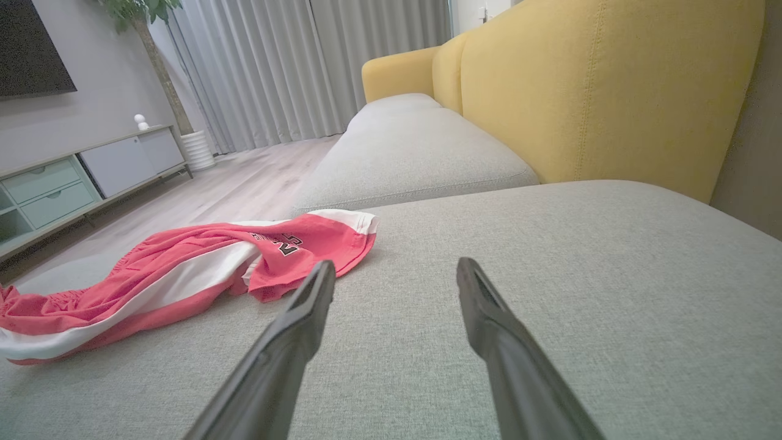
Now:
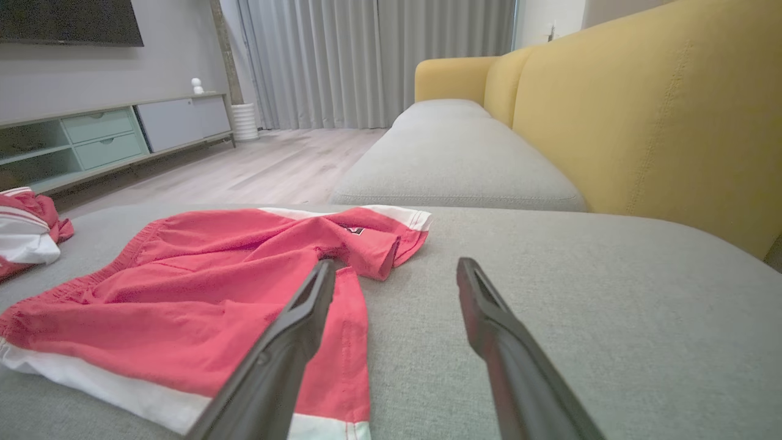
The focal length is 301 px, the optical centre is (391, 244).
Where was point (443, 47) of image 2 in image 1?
[386, 45]
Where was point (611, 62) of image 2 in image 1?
[537, 35]
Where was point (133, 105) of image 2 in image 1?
[76, 153]
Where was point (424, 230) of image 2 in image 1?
[371, 232]
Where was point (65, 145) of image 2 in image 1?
[9, 207]
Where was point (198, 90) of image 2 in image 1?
[143, 126]
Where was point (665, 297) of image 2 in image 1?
[609, 255]
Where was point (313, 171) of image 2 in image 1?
[275, 188]
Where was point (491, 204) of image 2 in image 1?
[447, 192]
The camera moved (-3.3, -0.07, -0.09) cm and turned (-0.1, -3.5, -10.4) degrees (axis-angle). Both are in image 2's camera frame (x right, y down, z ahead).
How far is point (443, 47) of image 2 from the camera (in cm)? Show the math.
Same point in image 1: (386, 45)
Lens distortion: small
Corrected for the turn = (386, 45) rotated by (0.1, 3.5, 10.4) degrees = (441, 47)
Shift in x = 441 - 443 = -2 px, too small to triangulate
Depth by eye ≈ 322.8 cm
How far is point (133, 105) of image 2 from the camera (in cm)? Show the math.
Same point in image 1: (76, 153)
Lens distortion: too large to triangulate
Depth by eye ≈ 191.1 cm
